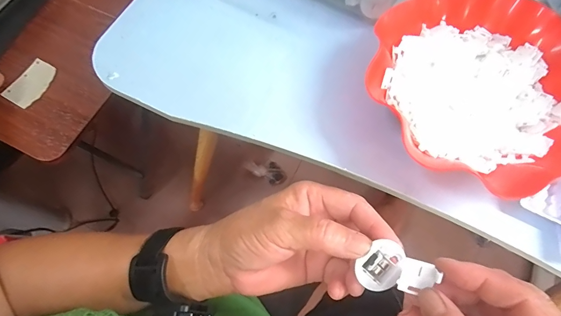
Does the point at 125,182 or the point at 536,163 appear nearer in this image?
the point at 536,163

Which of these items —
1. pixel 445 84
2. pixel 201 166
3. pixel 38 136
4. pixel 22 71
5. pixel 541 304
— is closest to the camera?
pixel 541 304

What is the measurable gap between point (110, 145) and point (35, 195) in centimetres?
34.9

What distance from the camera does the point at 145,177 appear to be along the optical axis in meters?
0.985

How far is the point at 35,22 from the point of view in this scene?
0.610 meters

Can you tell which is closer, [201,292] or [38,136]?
[201,292]

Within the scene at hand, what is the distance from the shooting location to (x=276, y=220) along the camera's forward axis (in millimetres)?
214

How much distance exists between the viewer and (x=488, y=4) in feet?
1.195

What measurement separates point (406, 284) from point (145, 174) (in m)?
0.923

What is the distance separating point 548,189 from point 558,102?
0.091 m

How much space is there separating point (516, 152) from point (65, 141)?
601 mm

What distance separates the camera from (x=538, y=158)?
0.324m

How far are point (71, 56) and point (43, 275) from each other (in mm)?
463

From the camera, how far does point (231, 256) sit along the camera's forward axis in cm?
22.3

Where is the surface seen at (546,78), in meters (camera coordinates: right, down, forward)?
(0.284, -0.085, 0.358)

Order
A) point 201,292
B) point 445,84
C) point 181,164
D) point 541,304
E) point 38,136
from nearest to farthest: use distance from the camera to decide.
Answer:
point 541,304
point 201,292
point 445,84
point 38,136
point 181,164

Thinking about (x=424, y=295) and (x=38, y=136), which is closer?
(x=424, y=295)

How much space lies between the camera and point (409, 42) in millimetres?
362

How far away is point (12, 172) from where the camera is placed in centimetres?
102.7

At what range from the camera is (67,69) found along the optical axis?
58.2 centimetres

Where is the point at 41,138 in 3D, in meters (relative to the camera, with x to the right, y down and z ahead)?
(-0.368, -0.030, 0.516)

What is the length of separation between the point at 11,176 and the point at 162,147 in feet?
1.694

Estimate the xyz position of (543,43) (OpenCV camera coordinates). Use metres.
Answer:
(0.280, -0.121, 0.357)
